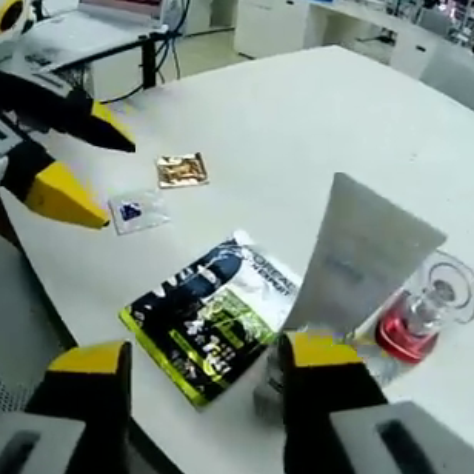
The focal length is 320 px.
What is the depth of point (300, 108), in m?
0.598
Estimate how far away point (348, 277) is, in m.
0.150
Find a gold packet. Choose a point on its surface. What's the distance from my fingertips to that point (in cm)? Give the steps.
Where the fingertips would meet: pixel (233, 327), depth ≈ 12.8 cm
Gold packet: pixel (176, 170), depth ≈ 43.4 cm
Ahead = object depth - fingertip depth = 43.4 - 12.8 = 30.6 cm
Right of the fingertips ≈ -5.2 cm
Down from the fingertips ≈ -8.9 cm
Total distance = √(ahead² + right² + down²) = √(30.6² + (-5.2)² + (-8.9)²) = 32.3 cm
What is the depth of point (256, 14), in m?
2.621
